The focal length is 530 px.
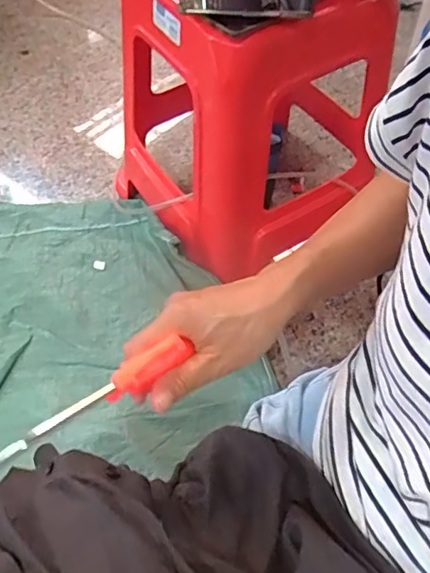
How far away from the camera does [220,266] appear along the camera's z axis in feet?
2.88

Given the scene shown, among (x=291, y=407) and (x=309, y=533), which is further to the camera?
(x=291, y=407)

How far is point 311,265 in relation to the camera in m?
0.40

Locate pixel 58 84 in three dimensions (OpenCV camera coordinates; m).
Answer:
(-0.383, -0.495, 1.243)

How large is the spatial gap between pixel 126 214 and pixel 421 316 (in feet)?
2.64

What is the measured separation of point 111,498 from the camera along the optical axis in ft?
1.29

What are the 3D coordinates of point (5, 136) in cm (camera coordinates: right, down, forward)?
(-47.7, -34.3, 116.3)

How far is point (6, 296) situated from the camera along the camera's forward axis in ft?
3.16

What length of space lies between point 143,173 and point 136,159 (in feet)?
0.15

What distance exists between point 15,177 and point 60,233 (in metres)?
0.20

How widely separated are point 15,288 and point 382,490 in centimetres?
77.9

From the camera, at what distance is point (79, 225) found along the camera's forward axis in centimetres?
103.8

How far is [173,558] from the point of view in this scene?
0.36 m

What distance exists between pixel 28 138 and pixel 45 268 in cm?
36.4

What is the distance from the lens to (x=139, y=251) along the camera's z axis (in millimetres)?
1011

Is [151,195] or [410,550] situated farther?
[151,195]

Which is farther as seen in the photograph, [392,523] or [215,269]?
[215,269]

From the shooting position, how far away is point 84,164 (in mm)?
1129

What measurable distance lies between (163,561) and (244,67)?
533 mm

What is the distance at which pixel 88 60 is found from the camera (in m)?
1.28

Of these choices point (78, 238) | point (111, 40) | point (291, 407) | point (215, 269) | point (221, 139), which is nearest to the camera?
point (291, 407)

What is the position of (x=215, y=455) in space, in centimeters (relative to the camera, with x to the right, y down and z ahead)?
(0.0, 13.6, 44.6)

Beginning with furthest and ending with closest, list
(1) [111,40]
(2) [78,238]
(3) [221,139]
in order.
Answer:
(1) [111,40]
(2) [78,238]
(3) [221,139]
